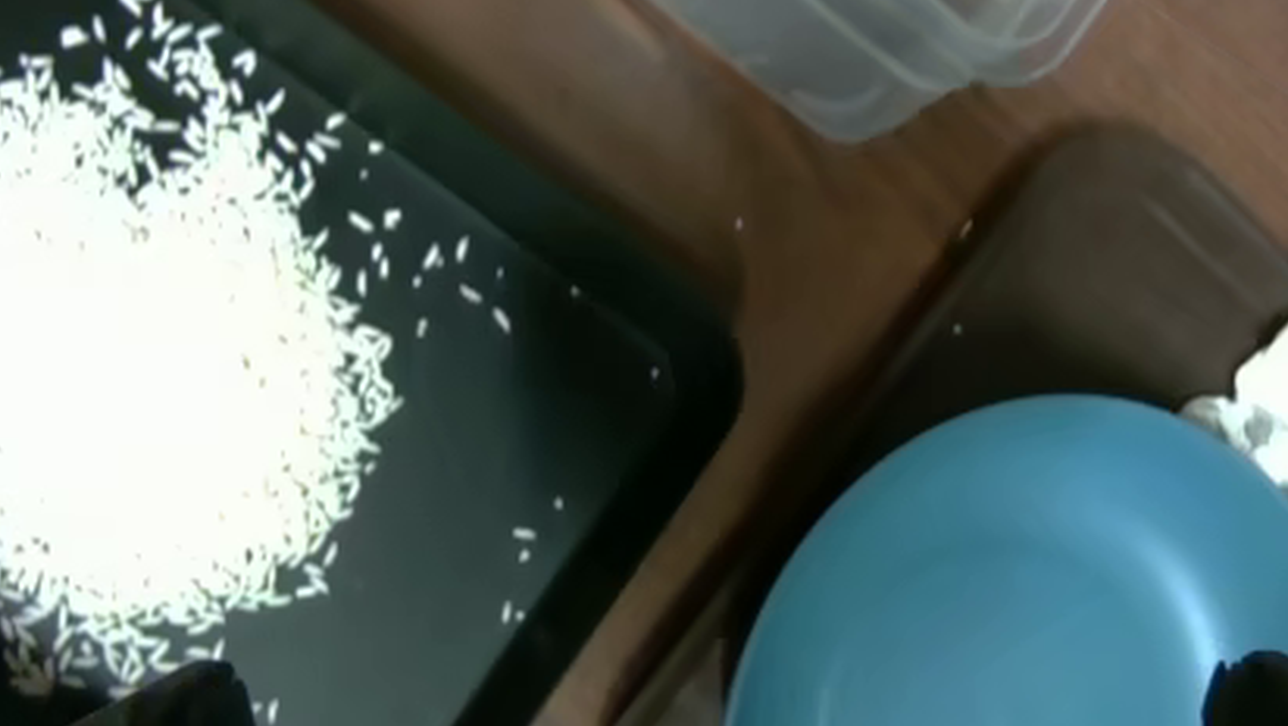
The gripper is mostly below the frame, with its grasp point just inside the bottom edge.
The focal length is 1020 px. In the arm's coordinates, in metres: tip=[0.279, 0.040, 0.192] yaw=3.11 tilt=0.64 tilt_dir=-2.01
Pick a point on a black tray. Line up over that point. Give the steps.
Black tray: pixel (576, 414)
Spot straight below the gripper: (520, 558)
Offset right in the image ~ 0.014 m
Offset up in the image ~ 0.040 m
Image right, in the arm's axes = (cos(yaw), sin(yaw)) = (cos(3.11), sin(3.11)) = (-1.000, 0.032)
Image up, in the arm's axes = (-sin(yaw), cos(yaw)) = (-0.032, -1.000)
Move = offset right * image right + offset up * image up = 0.014 * (-1.000, 0.032) + 0.040 * (-0.032, -1.000) = (-0.015, -0.040) m
Target = tip + move = (0.279, 0.040) + (-0.015, -0.040) = (0.264, 0.000) m
Length of the move = sqrt((-0.015)**2 + (-0.040)**2) = 0.043 m
Lined up before moving (within 0.02 m)? 0.043 >= 0.02, so no
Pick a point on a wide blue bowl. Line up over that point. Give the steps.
Wide blue bowl: pixel (1064, 558)
Spot straight below the gripper: (520, 558)
Offset right in the image ~ 0.169 m
Offset up in the image ~ -0.002 m
Image right, in the arm's axes = (cos(yaw), sin(yaw)) = (cos(3.11), sin(3.11)) = (-1.000, 0.032)
Image up, in the arm's axes = (-sin(yaw), cos(yaw)) = (-0.032, -1.000)
Move = offset right * image right + offset up * image up = 0.169 * (-1.000, 0.032) + (-0.002) * (-0.032, -1.000) = (-0.169, 0.007) m
Target = tip + move = (0.279, 0.040) + (-0.169, 0.007) = (0.110, 0.047) m
Length of the move = sqrt((-0.169)**2 + 0.007**2) = 0.169 m
Lined up before moving (within 0.02 m)? 0.169 >= 0.02, so no
